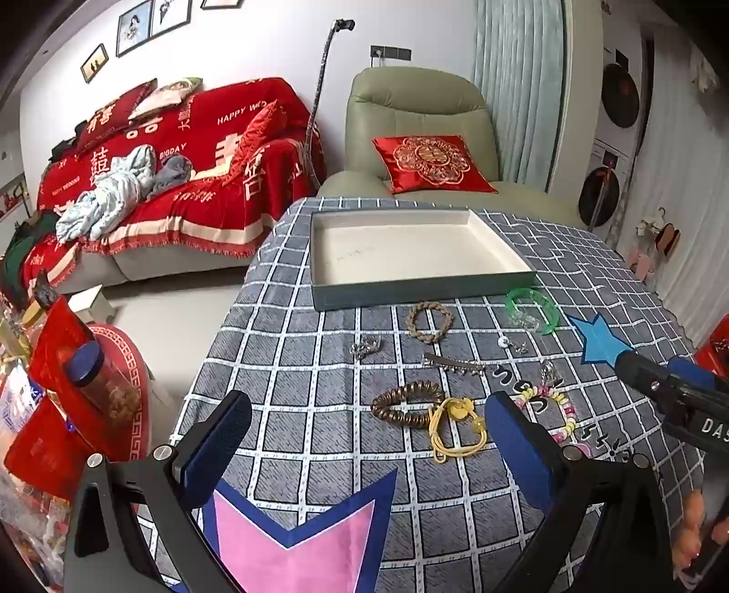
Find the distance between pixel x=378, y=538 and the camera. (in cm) Close to 14.3 cm.
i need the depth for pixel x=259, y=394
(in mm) About 229 mm.
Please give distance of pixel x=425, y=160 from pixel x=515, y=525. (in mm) Somewhere around 1102 mm.
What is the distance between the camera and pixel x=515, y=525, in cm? About 13.9 cm.
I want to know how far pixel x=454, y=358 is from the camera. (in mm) 262 mm, roughly.
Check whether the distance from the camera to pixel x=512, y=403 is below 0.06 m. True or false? False
